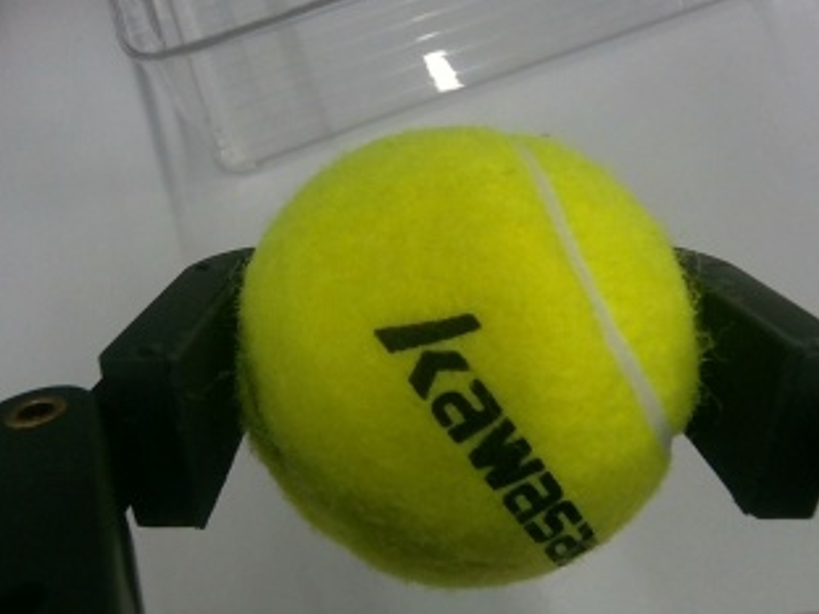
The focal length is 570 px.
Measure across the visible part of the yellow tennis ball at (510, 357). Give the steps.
Physical size: about 6.2 cm
Opposite edges: (240, 357), (696, 357)
Size in pixels = 696 - 240 = 456 px
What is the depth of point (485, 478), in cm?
6.7
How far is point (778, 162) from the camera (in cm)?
23.1
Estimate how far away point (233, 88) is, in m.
0.249
